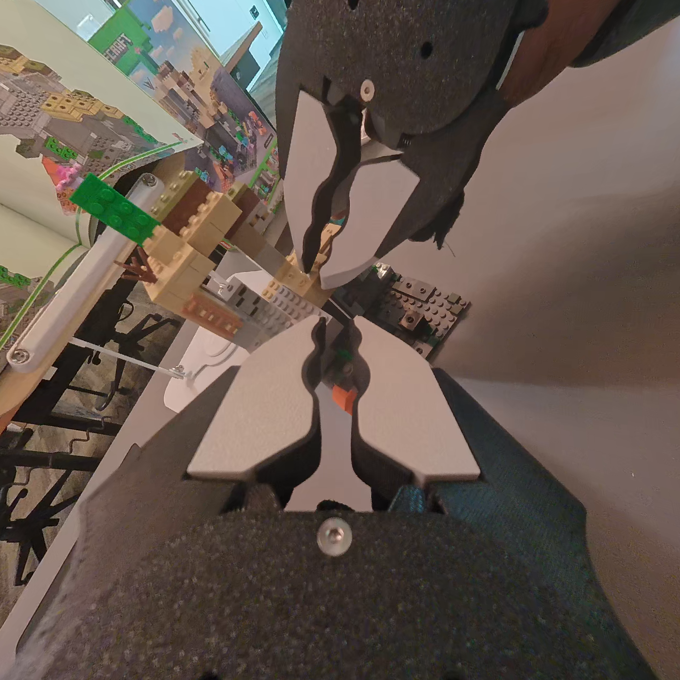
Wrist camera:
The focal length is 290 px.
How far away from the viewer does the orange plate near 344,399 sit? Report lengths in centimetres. 17.9 centimetres
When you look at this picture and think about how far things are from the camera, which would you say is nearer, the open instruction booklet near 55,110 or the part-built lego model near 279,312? the part-built lego model
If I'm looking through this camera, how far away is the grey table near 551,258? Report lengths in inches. 8.3 inches
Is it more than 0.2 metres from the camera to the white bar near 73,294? yep
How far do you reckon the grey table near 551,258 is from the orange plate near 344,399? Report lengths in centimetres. 18.6 centimetres
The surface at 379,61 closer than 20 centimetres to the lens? yep
